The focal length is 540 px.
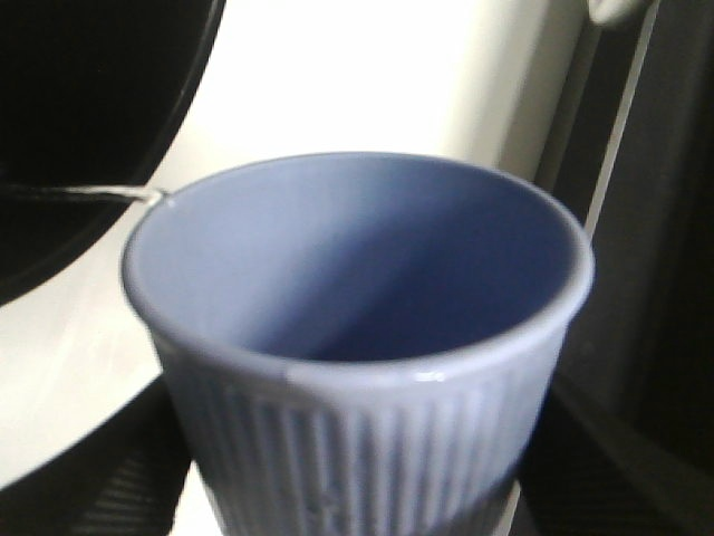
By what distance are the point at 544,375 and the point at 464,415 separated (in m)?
0.019

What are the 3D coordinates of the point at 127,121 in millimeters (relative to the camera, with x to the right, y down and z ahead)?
(-77, -45, 181)

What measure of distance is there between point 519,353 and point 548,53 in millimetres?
393

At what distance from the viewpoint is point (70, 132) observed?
0.183 meters

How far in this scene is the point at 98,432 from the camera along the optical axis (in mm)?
87

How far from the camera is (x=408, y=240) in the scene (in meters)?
0.139

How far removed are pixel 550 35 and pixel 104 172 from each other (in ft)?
1.146

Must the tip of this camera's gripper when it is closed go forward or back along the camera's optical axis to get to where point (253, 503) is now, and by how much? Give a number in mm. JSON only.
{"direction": "back", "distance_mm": 32}

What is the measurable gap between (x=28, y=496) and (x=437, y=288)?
0.312 ft

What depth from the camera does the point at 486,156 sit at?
1.331 ft

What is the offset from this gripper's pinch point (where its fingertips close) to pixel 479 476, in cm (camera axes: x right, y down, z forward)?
(1.8, 0.2, -3.2)

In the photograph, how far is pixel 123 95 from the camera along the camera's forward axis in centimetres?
18.3

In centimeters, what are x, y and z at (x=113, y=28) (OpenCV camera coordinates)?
(-8.4, -7.7, 18.6)

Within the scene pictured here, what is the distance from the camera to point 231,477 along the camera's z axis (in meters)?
0.085

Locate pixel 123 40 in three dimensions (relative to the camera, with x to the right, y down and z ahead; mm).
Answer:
(-80, -73, 185)

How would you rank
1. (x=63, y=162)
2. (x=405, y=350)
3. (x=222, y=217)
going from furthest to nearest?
(x=63, y=162) → (x=405, y=350) → (x=222, y=217)

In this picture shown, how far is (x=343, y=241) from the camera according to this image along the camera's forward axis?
0.139m

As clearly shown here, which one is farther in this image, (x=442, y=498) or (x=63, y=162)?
(x=63, y=162)

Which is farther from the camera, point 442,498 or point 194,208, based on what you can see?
point 194,208

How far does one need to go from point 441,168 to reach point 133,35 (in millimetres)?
123

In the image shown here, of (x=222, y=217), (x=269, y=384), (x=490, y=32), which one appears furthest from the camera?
(x=490, y=32)

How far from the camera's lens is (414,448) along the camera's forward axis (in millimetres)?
74

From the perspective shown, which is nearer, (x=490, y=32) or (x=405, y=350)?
(x=405, y=350)

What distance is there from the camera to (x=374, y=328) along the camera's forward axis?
0.485ft

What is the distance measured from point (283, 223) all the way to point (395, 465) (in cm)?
7.0

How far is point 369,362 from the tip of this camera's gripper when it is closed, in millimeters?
30

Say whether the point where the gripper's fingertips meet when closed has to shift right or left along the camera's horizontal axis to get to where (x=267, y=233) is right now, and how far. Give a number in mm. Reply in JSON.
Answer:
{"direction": "left", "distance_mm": 23}
